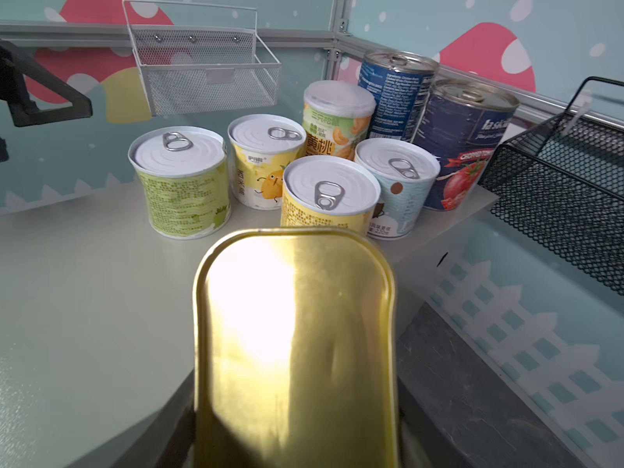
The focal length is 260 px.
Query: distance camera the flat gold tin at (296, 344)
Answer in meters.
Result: 0.068m.
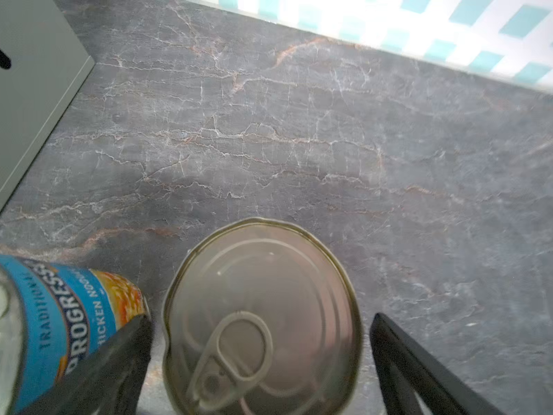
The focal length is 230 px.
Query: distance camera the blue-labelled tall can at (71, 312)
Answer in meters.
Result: 0.099m.
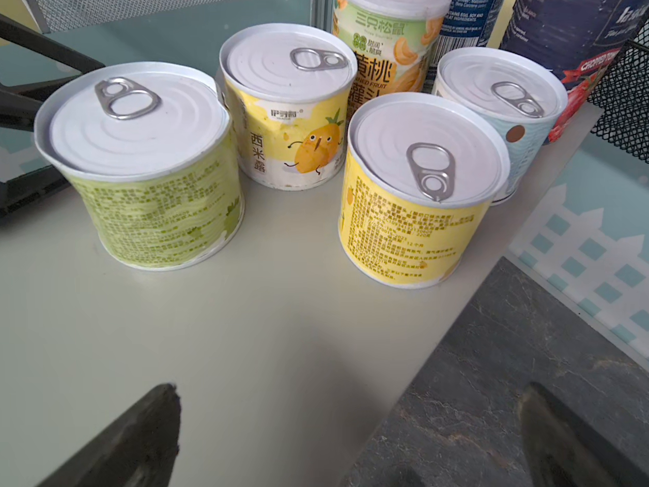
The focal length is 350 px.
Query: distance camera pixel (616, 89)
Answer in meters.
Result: 0.275m.
